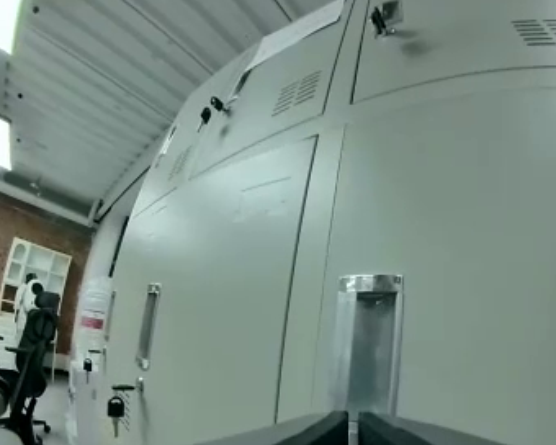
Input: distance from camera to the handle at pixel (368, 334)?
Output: ~13 cm
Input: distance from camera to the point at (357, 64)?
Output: ~27 cm
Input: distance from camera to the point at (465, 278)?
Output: ~10 cm
